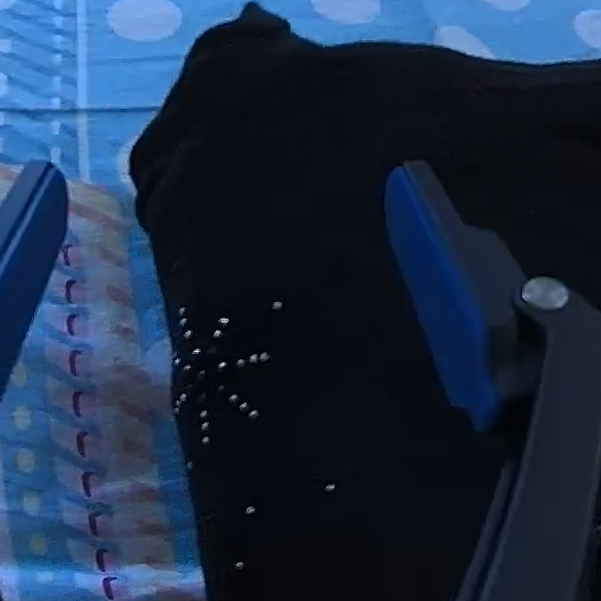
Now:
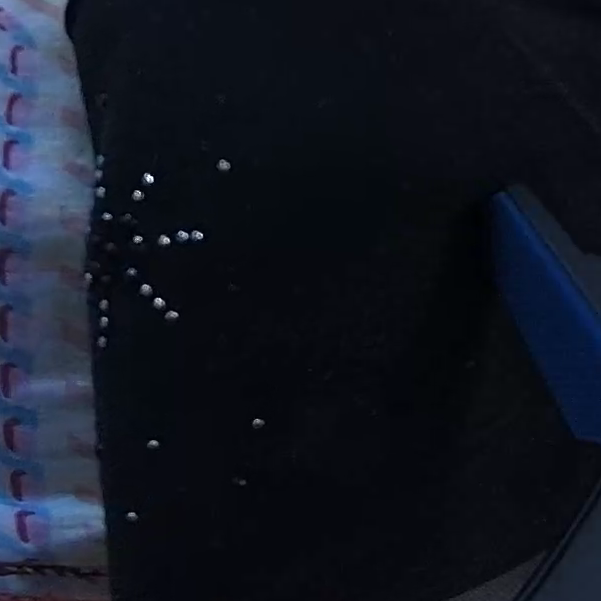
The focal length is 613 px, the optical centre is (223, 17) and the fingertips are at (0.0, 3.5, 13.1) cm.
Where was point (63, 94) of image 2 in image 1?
[107, 277]
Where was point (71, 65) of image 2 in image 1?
[114, 251]
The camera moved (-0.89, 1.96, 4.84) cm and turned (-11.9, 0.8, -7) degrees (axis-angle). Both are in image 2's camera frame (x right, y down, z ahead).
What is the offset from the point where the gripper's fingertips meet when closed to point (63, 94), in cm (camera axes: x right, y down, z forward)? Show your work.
Same point in image 1: (107, 277)
Lens distortion: too large to triangulate
Depth ≈ 13.6 cm
Right of the camera ≈ -3.7 cm
Down from the camera ≈ 1.8 cm
Offset = (right, down, depth) - fingertips = (-3.7, 1.8, 13.6) - (0.0, 3.5, 13.1) = (-3.7, -1.7, 0.5) cm
If I closed now, would that point be between the fingertips? maybe
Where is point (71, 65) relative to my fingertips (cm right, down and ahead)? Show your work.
Same point in image 1: (114, 251)
Lens distortion: too large to triangulate
Depth ≈ 14.1 cm
Right of the camera = (x - centre x) * depth / focal length = (71 - 223) * 14.1 / 613 = -3.5 cm
Down from the camera = (y - centre y) * depth / focal length = (65 - 17) * 14.1 / 613 = 1.1 cm
Offset = (right, down, depth) - fingertips = (-3.5, 1.1, 14.1) - (0.0, 3.5, 13.1) = (-3.5, -2.4, 1.0) cm
If I closed now, would that point be between the fingertips? no
